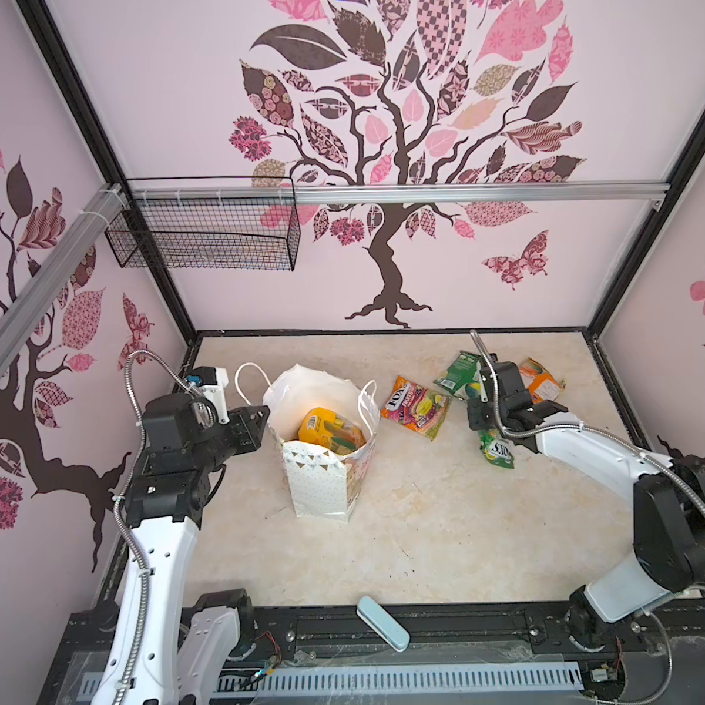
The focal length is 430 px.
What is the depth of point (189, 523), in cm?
49.5
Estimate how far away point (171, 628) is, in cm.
43.9
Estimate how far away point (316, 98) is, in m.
0.812
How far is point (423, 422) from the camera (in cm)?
101.4
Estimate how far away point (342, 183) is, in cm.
93.9
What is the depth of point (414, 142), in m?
0.881
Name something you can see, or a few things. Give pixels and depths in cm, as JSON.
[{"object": "black wire basket", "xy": [255, 219], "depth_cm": 95.6}]
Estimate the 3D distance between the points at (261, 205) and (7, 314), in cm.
50.8
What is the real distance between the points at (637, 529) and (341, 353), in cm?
84.0
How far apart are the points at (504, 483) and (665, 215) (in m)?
0.711
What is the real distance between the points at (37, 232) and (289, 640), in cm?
81.1
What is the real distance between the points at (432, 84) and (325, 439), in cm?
70.9
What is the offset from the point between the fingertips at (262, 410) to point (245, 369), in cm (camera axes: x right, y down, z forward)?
-1.4, -7.1, -5.2
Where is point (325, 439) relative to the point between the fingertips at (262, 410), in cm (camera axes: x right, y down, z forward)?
9.6, 6.9, 12.0
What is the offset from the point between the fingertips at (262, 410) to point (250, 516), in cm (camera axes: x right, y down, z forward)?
-6.7, 24.0, 15.6
